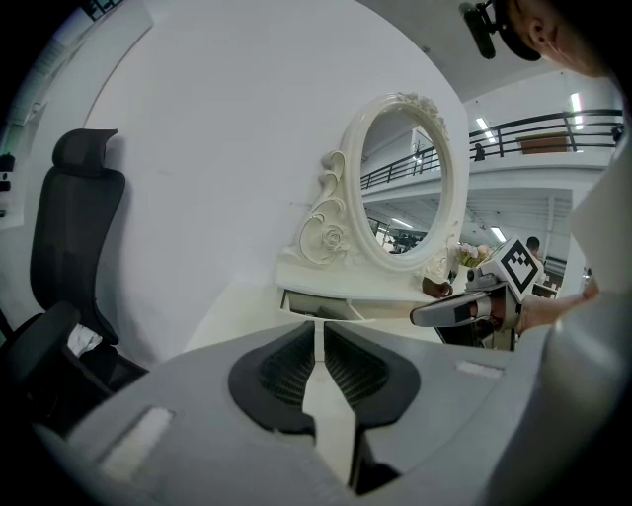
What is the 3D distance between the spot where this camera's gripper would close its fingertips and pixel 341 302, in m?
0.232

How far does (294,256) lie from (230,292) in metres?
0.188

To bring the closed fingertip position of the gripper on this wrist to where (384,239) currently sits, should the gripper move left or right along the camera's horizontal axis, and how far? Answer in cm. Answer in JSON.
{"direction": "right", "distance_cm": 21.3}

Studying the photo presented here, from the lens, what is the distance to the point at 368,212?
452mm

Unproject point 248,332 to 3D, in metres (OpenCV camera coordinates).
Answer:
(-0.125, 0.147, 0.229)

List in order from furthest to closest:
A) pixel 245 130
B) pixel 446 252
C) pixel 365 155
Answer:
pixel 446 252 > pixel 365 155 > pixel 245 130

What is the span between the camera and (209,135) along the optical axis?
303mm

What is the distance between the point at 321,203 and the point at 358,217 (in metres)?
0.112

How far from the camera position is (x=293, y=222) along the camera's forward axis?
0.409 metres

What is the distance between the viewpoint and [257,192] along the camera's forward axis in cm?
37.1

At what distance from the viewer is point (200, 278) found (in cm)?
36.9

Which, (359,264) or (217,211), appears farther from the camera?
(359,264)

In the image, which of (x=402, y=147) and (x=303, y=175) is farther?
(x=402, y=147)

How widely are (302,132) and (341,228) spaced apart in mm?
301

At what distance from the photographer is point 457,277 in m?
0.556

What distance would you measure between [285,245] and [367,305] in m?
0.337

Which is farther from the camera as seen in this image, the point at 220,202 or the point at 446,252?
the point at 446,252

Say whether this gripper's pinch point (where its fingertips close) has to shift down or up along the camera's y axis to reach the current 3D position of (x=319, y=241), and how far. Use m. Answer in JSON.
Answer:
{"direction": "up", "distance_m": 0.073}

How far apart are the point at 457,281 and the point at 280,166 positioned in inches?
34.16

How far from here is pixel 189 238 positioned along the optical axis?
343 mm

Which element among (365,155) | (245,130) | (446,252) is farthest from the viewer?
(446,252)

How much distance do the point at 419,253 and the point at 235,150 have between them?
699mm

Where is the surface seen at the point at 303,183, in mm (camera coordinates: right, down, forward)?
(-44, -184, 396)

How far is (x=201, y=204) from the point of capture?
33.7cm

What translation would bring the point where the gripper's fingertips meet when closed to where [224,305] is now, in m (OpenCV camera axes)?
(-0.209, 0.067, 0.165)

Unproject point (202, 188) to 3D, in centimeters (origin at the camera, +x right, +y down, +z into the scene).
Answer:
(-31.8, -16.6, 33.0)

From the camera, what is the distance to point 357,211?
39.8cm
